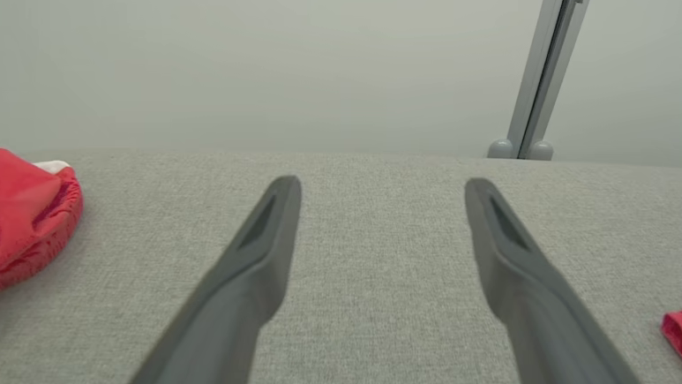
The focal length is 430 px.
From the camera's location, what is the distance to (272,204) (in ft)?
0.31

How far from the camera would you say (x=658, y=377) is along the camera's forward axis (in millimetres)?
202

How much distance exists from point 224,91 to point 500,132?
1.450 ft

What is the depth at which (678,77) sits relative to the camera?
600mm

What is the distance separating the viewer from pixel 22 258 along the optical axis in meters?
0.25

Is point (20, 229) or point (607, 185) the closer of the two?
point (20, 229)

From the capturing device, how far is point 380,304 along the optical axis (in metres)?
0.24

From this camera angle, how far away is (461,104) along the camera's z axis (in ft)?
2.15

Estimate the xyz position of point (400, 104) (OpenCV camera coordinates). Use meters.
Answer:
(0.092, -0.137, 0.663)

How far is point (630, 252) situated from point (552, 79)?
1.404ft

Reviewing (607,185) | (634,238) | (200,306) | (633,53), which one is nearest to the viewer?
(200,306)

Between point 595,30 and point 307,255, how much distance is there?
1.846ft

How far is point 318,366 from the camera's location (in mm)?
214

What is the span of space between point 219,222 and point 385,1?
416mm

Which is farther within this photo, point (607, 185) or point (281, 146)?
point (281, 146)

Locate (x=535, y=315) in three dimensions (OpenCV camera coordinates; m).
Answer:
(0.031, 0.020, 0.068)

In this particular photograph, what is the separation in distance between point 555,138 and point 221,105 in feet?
1.78

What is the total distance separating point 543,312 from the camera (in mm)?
67

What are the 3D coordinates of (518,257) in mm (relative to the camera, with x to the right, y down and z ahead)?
(32, 12, 77)

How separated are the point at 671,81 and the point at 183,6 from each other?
740 mm

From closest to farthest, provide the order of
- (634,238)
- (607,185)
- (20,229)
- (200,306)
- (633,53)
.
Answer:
(200,306)
(20,229)
(634,238)
(607,185)
(633,53)

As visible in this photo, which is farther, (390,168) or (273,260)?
(390,168)

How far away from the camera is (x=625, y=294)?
246 millimetres
